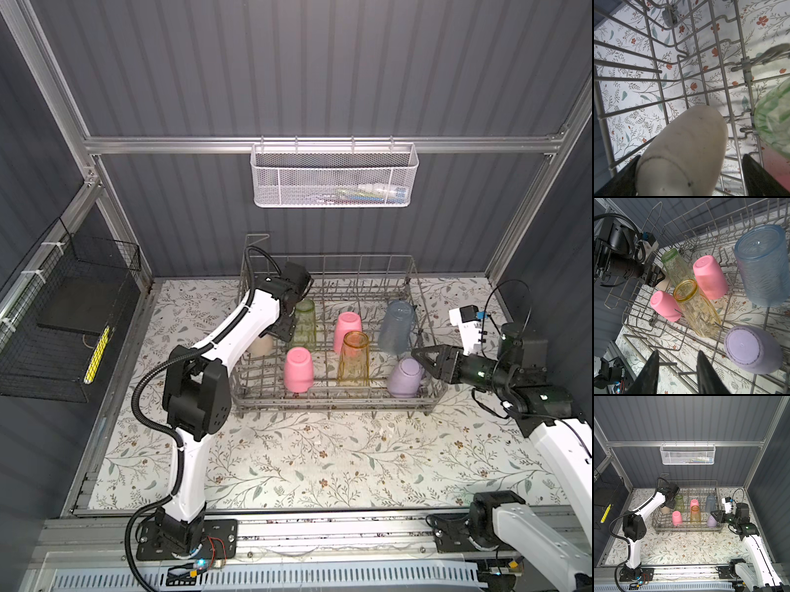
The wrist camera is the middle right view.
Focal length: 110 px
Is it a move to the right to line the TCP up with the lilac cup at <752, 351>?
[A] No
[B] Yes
B
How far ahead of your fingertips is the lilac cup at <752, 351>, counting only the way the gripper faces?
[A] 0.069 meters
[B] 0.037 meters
B
